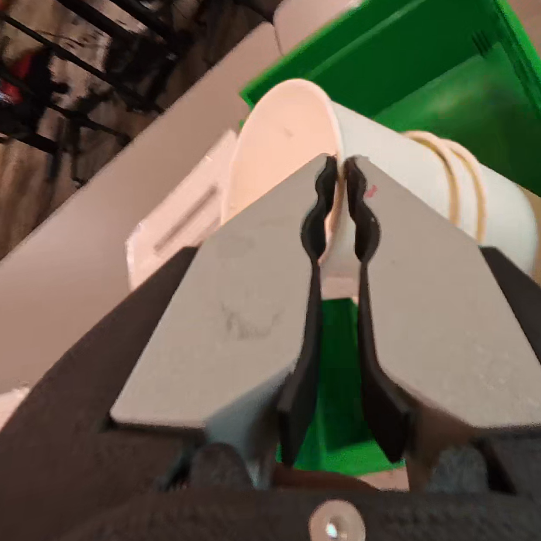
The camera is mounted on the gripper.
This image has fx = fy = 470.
I need the actual distance from point (341, 183) to point (133, 345), not the on-screen one. A rough figure will do. Answer in a sentence. -> In the real scene, point (341, 183) and point (133, 345) are separated by 3 inches, point to point.
i need the depth for point (341, 183)
A rough figure will do. Answer in a sentence. -> The z-distance from the camera to point (341, 183) is 5 inches.
Report the depth value at point (133, 345). A rough figure will do. Answer in a sentence. -> The camera's distance to point (133, 345) comes out to 3 inches.
I need the actual distance from point (96, 417) to point (391, 54), not the on-screen one. A rough figure will do. Answer in a sentence. -> Point (96, 417) and point (391, 54) sit about 14 inches from each other.
distance from camera to point (329, 138)? A rough figure will do. Answer in a sentence. -> Point (329, 138) has a depth from the camera of 6 inches.
Looking at this photo, what's the depth of point (391, 54)? A rough figure will do. Answer in a sentence. -> Point (391, 54) is at a depth of 14 inches.
Check which of point (96, 417) and point (280, 243) is farther from the camera. Answer in a sentence. -> Out of point (96, 417) and point (280, 243), the one further from the camera is point (280, 243).
depth from camera for point (370, 435)
A rough figure will do. Answer in a sentence. -> The camera sees point (370, 435) at a depth of 12 inches.
